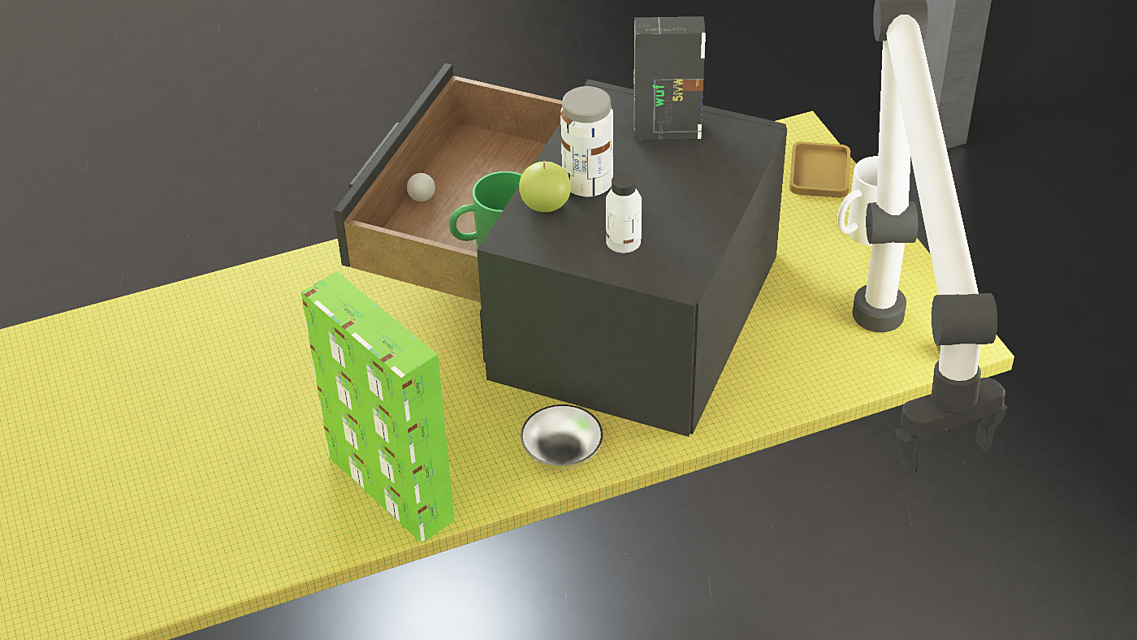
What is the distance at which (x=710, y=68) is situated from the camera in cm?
412.4

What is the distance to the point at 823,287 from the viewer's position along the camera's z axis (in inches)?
98.91

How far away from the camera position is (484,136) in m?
2.57

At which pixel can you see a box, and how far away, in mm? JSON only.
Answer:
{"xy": [668, 77], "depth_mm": 2308}

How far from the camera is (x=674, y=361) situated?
222.6 centimetres

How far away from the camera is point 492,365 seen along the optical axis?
2369 millimetres

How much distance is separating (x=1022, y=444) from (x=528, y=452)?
1.35 meters

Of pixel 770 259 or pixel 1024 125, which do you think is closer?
pixel 770 259

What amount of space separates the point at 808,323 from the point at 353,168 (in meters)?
1.67

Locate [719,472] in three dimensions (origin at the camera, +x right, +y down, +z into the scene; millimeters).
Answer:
(279, 280, 3233)

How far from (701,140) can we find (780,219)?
0.29m

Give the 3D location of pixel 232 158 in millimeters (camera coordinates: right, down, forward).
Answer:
(-748, -359, 3917)

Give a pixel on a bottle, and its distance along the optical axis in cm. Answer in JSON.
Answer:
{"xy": [623, 214], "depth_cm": 217.5}

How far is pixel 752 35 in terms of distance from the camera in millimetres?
4217

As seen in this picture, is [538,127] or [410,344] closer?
[410,344]

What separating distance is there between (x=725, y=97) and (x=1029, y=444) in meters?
1.19

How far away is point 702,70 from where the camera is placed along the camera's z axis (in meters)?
2.30

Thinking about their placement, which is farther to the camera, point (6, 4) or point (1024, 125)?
point (6, 4)

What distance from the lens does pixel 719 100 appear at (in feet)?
13.24
